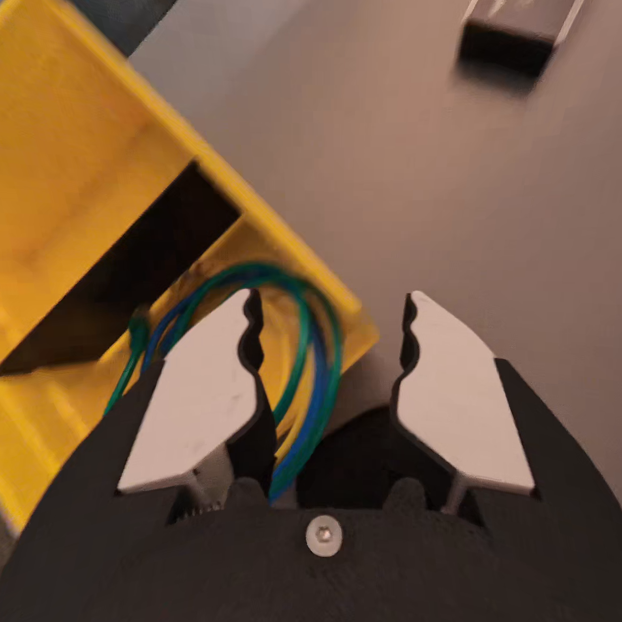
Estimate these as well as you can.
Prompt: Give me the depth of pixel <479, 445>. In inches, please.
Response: 2.5in

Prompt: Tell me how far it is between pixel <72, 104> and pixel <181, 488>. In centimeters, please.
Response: 31.0cm

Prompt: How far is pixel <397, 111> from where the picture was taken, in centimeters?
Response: 24.4cm

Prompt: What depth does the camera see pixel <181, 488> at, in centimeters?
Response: 6.3cm

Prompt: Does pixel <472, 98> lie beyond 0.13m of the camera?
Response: yes

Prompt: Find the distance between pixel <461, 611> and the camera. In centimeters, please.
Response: 4.0cm

